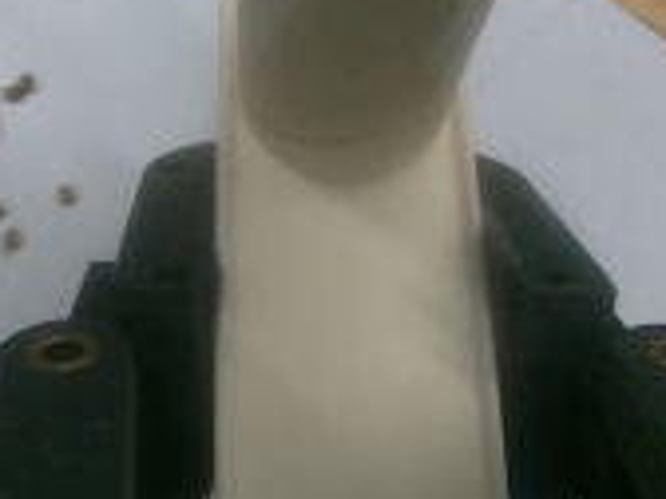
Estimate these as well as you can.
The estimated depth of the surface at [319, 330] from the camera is 8.6 centimeters.
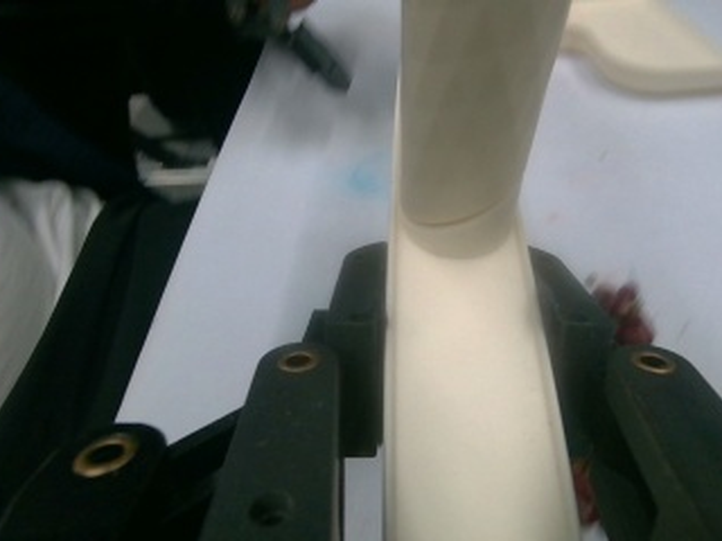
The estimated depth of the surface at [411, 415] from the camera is 7.6 centimeters.
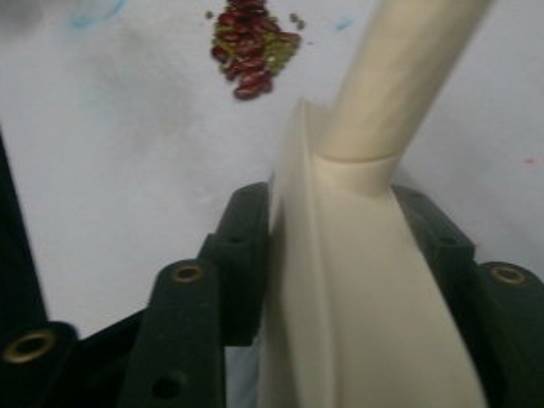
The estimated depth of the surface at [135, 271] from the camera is 19.4 centimeters.
